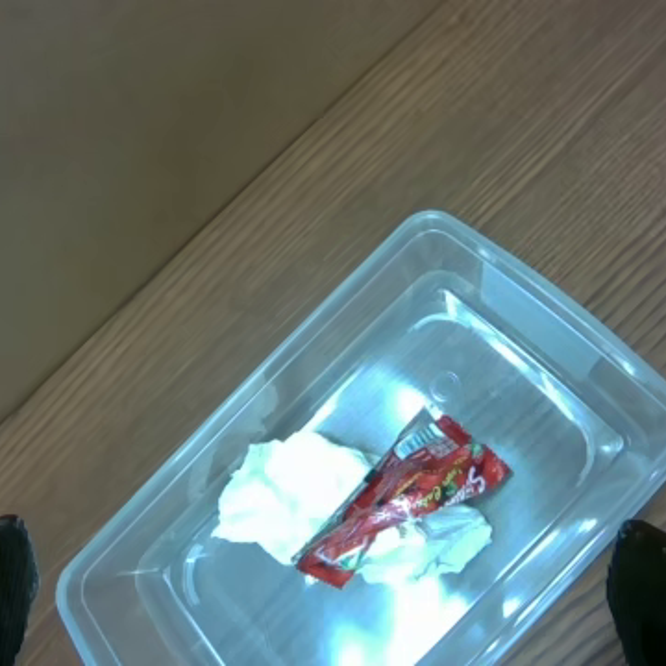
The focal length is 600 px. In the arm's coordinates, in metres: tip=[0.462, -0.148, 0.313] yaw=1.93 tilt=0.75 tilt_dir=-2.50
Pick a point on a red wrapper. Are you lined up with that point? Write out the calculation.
Red wrapper: at (437, 470)
Where the gripper would land, going straight down: (442, 518)
Error right in the picture ≈ -0.001 m
Error up in the picture ≈ 0.027 m
Picture right, in the arm's axes = (cos(yaw), sin(yaw)) = (cos(1.93), sin(1.93)) = (-0.352, 0.936)
Picture up, in the arm's axes = (-sin(yaw), cos(yaw)) = (-0.936, -0.352)
Move = error right × picture right + error up × picture up = -0.001 × (-0.352, 0.936) + 0.027 × (-0.936, -0.352) = (-0.025, -0.010) m
New position = tip + move = (0.462, -0.148) + (-0.025, -0.010) = (0.437, -0.158) m
Distance to move = √((-0.025)² + (-0.010)²) = 0.027 m
Lined up (within 0.02 m)? 0.027 ≥ 0.02, so no
